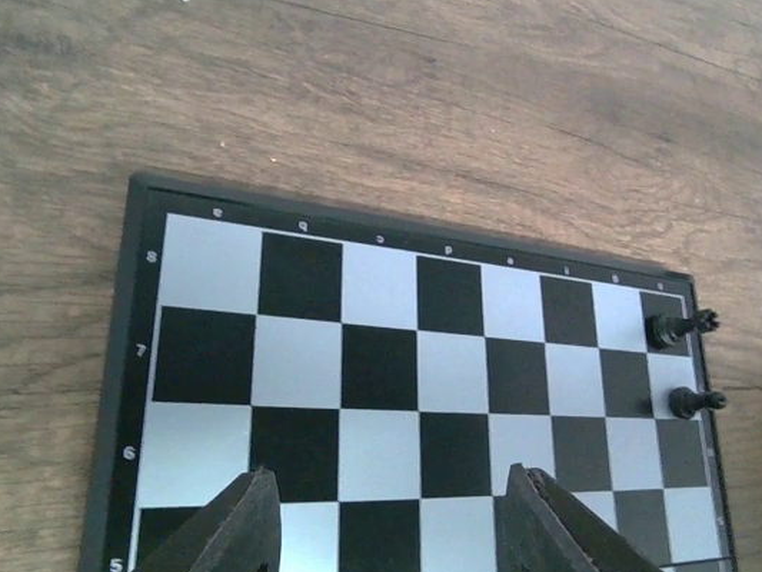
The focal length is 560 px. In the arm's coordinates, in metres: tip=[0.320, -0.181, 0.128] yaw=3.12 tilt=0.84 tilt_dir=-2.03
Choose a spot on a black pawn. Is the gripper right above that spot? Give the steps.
Black pawn: pixel (685, 402)
Where the gripper would land: (251, 490)
Gap right in the image ≈ 0.198 m
Gap up in the image ≈ 0.037 m
Image right, in the arm's axes = (cos(yaw), sin(yaw)) = (cos(3.12), sin(3.12)) = (-1.000, 0.022)
Image up, in the arm's axes = (-sin(yaw), cos(yaw)) = (-0.022, -1.000)
Move = gap right × image right + gap up × image up = 0.198 × (-1.000, 0.022) + 0.037 × (-0.022, -1.000) = (-0.199, -0.033) m
New position = tip + move = (0.320, -0.181) + (-0.199, -0.033) = (0.121, -0.214) m
Distance to move = √((-0.199)² + (-0.033)²) = 0.202 m
Lined up (within 0.02 m)? 0.202 ≥ 0.02, so no
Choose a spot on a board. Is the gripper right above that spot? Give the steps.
Board: pixel (382, 359)
Where the gripper would land: (251, 490)
Gap right in the image ≈ 0.042 m
Gap up in the image ≈ 0.047 m
Image right, in the arm's axes = (cos(yaw), sin(yaw)) = (cos(3.12), sin(3.12)) = (-1.000, 0.022)
Image up, in the arm's axes = (-sin(yaw), cos(yaw)) = (-0.022, -1.000)
Move = gap right × image right + gap up × image up = 0.042 × (-1.000, 0.022) + 0.047 × (-0.022, -1.000) = (-0.043, -0.046) m
New position = tip + move = (0.320, -0.181) + (-0.043, -0.046) = (0.277, -0.227) m
Distance to move = √((-0.043)² + (-0.046)²) = 0.063 m
Lined up (within 0.02 m)? 0.063 ≥ 0.02, so no
